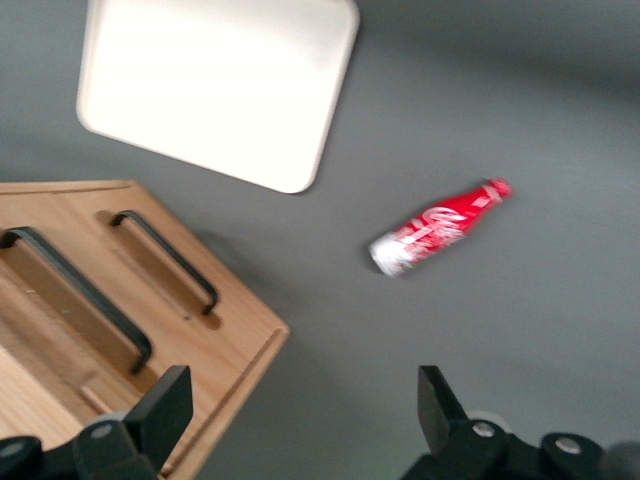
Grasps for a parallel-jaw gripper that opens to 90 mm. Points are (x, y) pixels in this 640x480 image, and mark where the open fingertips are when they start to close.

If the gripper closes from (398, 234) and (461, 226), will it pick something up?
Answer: No

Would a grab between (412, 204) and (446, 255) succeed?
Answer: Yes

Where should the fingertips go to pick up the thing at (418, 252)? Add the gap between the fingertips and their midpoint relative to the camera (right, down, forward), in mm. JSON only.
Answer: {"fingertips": [[426, 201], [454, 244]], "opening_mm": 72, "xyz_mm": [160, -24, 531]}

